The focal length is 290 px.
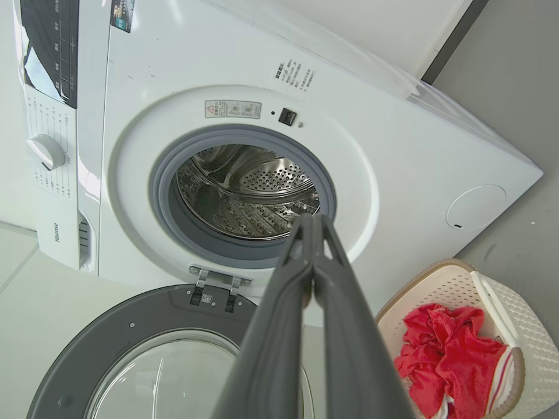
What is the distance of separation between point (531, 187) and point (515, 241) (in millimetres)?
112

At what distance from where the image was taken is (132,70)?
0.392 meters

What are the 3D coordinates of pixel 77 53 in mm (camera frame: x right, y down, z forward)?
(-260, -202, 387)

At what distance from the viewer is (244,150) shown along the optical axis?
89.5 cm

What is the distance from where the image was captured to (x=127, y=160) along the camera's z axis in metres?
0.494

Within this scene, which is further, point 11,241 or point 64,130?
point 11,241

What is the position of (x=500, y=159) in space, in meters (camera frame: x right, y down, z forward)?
(0.371, -0.085, 0.449)

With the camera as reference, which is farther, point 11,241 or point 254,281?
point 11,241

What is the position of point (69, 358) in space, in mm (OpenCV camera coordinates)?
(-362, 257, 521)

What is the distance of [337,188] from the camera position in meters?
0.519

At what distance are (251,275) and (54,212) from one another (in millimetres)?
405

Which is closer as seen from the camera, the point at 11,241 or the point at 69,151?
the point at 69,151

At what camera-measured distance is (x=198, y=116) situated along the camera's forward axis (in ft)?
1.458

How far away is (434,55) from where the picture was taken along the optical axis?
0.866m

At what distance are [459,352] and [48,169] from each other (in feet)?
2.489

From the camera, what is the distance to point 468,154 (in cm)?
44.6

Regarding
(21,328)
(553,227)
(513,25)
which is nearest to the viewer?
(553,227)

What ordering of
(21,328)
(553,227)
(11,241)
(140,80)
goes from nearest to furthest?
(140,80) → (553,227) → (21,328) → (11,241)

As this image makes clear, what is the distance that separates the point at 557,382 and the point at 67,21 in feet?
2.614

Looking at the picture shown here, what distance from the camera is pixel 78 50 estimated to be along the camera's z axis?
385mm

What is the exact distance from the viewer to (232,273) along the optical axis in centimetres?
68.4

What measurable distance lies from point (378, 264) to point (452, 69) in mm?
685

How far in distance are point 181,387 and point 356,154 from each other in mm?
524
